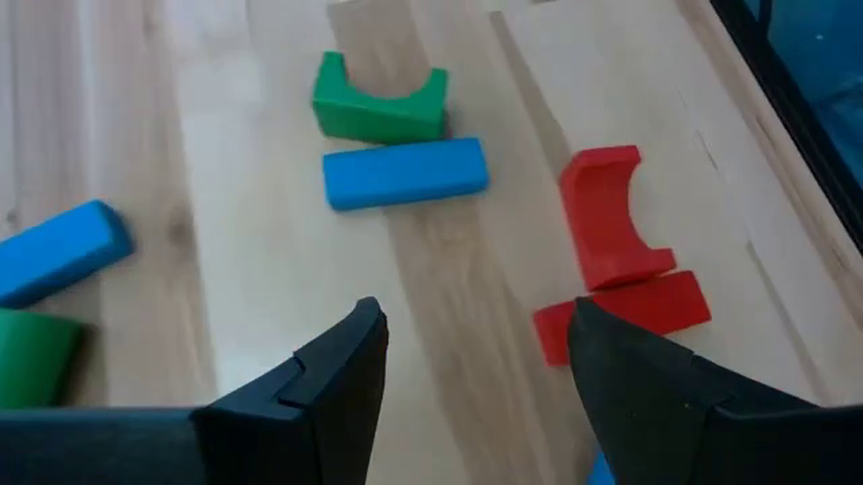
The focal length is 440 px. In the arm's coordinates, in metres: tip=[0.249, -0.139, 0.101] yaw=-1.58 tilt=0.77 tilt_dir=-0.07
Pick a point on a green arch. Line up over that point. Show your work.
Green arch: pixel (380, 105)
Spot straight below the gripper: (447, 373)
Error right in the picture ≈ -0.032 m
Error up in the picture ≈ 0.112 m
Picture right, in the arm's axes = (cos(yaw), sin(yaw)) = (cos(-1.58), sin(-1.58)) = (-0.009, -1.000)
Picture up, in the arm's axes = (-sin(yaw), cos(yaw)) = (1.000, -0.009)
Move = error right × picture right + error up × picture up = -0.032 × (-0.009, -1.000) + 0.112 × (1.000, -0.009) = (0.112, 0.031) m
Target = tip + move = (0.249, -0.139) + (0.112, 0.031) = (0.361, -0.108) m
Length of the move = √(0.112² + 0.031²) = 0.116 m
Lined up before the move (within 0.02 m)? 0.116 ≥ 0.02, so no
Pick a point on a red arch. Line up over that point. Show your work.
Red arch: pixel (614, 221)
Spot straight below the gripper: (447, 373)
Error right in the picture ≈ 0.078 m
Error up in the picture ≈ 0.067 m
Picture right, in the arm's axes = (cos(yaw), sin(yaw)) = (cos(-1.58), sin(-1.58)) = (-0.009, -1.000)
Picture up, in the arm's axes = (-sin(yaw), cos(yaw)) = (1.000, -0.009)
Move = error right × picture right + error up × picture up = 0.078 × (-0.009, -1.000) + 0.067 × (1.000, -0.009) = (0.066, -0.079) m
Target = tip + move = (0.249, -0.139) + (0.066, -0.079) = (0.315, -0.218) m
Length of the move = √(0.066² + (-0.079)²) = 0.103 m
Lined up before the move (within 0.02 m)? 0.103 ≥ 0.02, so no
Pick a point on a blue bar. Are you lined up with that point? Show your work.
Blue bar: pixel (403, 171)
Spot straight below the gripper: (447, 373)
Error right in the picture ≈ -0.021 m
Error up in the picture ≈ 0.088 m
Picture right, in the arm's axes = (cos(yaw), sin(yaw)) = (cos(-1.58), sin(-1.58)) = (-0.009, -1.000)
Picture up, in the arm's axes = (-sin(yaw), cos(yaw)) = (1.000, -0.009)
Move = error right × picture right + error up × picture up = -0.021 × (-0.009, -1.000) + 0.088 × (1.000, -0.009) = (0.088, 0.020) m
Target = tip + move = (0.249, -0.139) + (0.088, 0.020) = (0.337, -0.119) m
Length of the move = √(0.088² + 0.020²) = 0.090 m
Lined up (within 0.02 m)? 0.090 ≥ 0.02, so no
